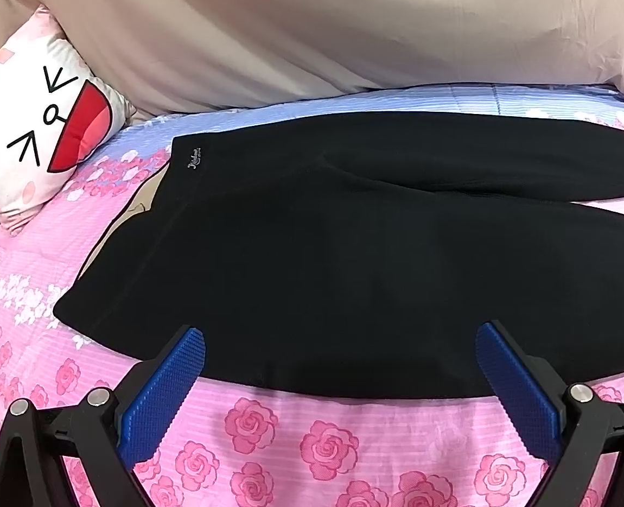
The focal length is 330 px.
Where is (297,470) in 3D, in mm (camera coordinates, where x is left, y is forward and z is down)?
(12, 175, 134)

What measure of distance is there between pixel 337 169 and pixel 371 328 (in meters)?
0.16

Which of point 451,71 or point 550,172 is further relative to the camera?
point 451,71

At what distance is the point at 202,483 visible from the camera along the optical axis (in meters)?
0.17

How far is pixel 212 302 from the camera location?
264 millimetres

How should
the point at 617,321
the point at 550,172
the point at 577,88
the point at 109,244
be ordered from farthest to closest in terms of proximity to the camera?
the point at 577,88 → the point at 109,244 → the point at 550,172 → the point at 617,321

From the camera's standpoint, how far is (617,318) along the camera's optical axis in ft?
0.58

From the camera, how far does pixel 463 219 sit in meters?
0.27

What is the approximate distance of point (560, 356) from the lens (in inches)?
7.00

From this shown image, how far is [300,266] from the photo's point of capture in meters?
0.27

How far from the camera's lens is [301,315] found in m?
0.24

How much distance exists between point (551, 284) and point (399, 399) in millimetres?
150

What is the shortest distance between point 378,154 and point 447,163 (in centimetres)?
7.1

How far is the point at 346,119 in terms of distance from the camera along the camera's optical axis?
0.41 metres

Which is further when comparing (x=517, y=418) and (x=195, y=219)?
(x=195, y=219)

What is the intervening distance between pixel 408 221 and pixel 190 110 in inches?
19.50

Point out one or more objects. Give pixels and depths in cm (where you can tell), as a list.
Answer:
- bedspread [329, 461]: 17.7 cm
- black pants [367, 265]: 26.0 cm
- square cushion [28, 130]

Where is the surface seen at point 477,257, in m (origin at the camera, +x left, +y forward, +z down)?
(-0.133, 0.246, 0.005)
